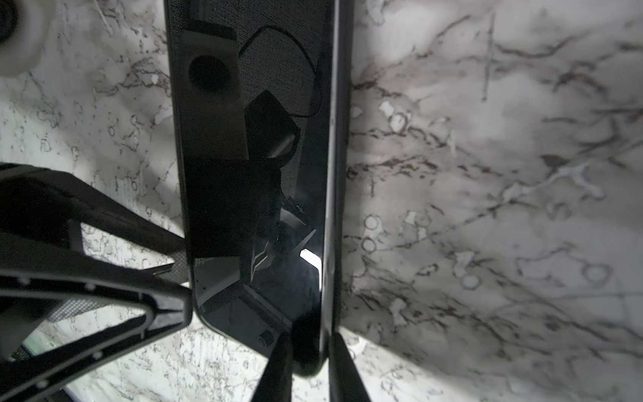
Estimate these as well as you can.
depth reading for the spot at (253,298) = 0.110 meters.
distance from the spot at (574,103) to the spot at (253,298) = 0.119 meters.
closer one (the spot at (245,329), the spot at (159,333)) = The spot at (159,333).
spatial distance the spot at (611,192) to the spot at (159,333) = 0.145 meters.
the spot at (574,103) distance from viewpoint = 0.065 meters.
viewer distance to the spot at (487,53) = 0.069 meters.
